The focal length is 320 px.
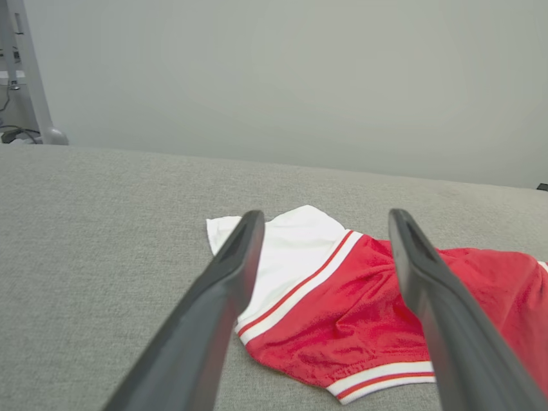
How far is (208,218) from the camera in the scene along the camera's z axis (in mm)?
339

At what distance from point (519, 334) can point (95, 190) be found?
41.7 centimetres

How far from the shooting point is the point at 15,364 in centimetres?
21.1

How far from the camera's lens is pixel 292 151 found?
0.693m

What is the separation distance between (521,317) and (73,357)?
322 mm

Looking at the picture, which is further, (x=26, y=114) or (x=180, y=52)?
(x=26, y=114)

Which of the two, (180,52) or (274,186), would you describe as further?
(180,52)

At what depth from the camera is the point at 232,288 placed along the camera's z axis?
0.260 feet

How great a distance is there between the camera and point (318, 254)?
0.985 feet

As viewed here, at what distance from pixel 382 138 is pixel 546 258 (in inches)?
15.44

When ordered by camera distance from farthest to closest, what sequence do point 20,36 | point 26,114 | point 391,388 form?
point 26,114, point 20,36, point 391,388

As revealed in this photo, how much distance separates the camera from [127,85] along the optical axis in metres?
0.619

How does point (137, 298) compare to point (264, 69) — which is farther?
point (264, 69)

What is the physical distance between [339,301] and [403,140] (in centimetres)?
53.2

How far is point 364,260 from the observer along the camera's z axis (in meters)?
0.292

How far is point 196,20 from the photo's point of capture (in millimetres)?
542

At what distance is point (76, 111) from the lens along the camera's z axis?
657mm

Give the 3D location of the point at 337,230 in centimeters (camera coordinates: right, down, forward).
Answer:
(6.6, 2.6, 32.2)

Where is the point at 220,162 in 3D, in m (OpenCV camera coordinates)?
(-0.074, -0.062, 0.454)

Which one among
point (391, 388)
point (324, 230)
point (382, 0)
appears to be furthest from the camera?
point (382, 0)

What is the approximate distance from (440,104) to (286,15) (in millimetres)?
353

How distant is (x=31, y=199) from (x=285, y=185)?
0.876 feet

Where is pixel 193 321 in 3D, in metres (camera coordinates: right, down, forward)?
(-0.017, 0.025, 0.069)
